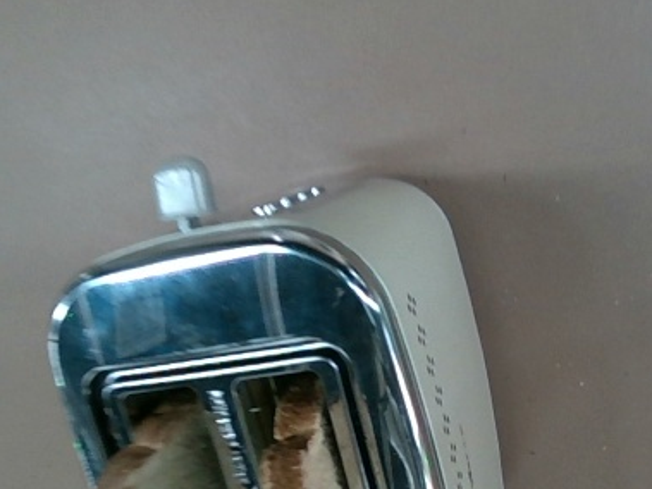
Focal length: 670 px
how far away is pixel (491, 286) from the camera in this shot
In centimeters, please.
39.9 cm.
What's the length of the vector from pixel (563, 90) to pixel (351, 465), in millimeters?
239 mm.
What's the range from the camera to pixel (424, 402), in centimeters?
24.6 cm.
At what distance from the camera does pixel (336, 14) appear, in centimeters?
39.6 cm.
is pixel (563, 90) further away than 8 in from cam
Yep.
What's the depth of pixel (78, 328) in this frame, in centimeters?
26.9 cm.
